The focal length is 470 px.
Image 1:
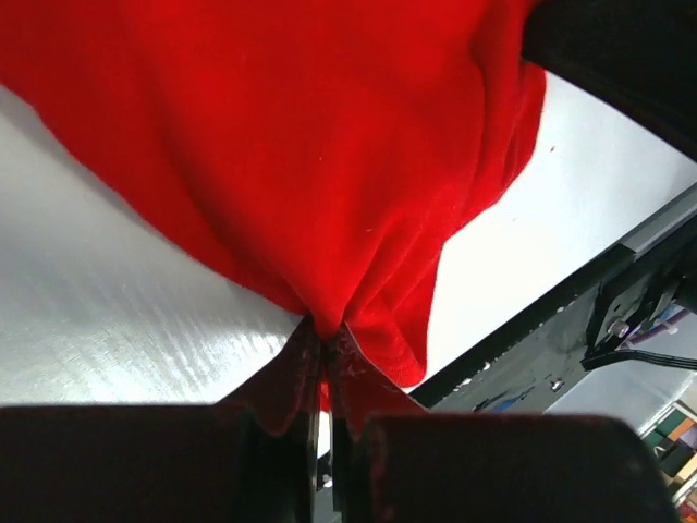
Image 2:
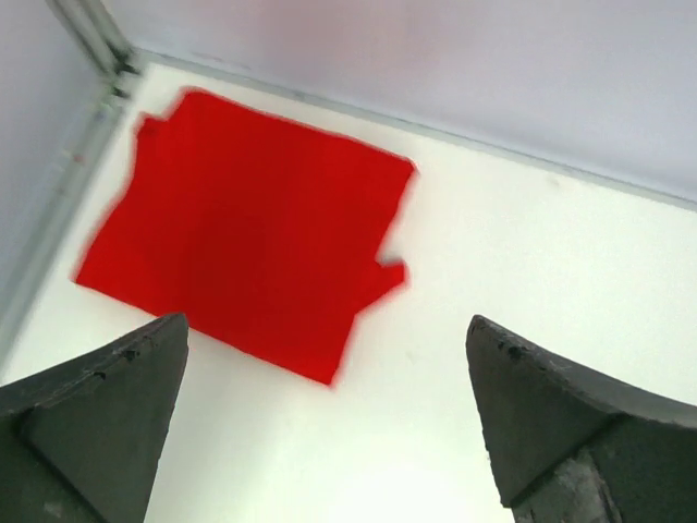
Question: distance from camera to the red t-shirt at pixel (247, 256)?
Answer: 41.3 centimeters

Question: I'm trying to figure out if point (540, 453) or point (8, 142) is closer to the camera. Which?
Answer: point (540, 453)

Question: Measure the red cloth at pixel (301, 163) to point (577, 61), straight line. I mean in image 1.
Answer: 7.7 centimeters

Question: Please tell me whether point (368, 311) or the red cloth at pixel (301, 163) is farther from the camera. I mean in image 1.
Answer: point (368, 311)

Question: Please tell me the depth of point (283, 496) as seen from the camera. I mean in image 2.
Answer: 36.0 centimeters

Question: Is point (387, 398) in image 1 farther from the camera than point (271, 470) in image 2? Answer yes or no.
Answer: no

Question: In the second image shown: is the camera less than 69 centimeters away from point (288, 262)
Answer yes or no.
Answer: yes

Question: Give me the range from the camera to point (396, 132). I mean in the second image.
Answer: 45.2 centimeters

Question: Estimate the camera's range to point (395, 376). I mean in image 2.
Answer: 38.8 centimeters

